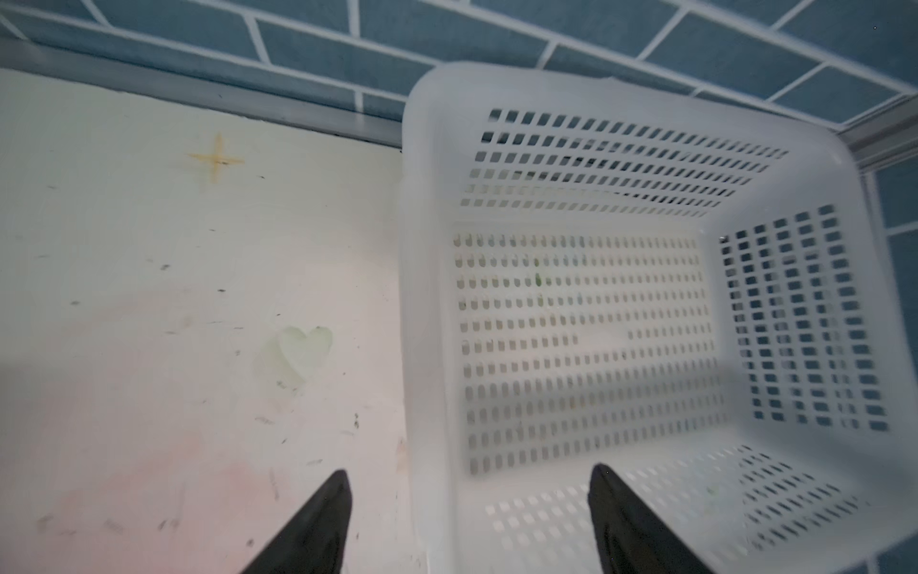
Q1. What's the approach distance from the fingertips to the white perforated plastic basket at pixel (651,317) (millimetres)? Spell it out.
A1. Two hundred three millimetres

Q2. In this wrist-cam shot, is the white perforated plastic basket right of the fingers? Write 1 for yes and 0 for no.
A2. 1

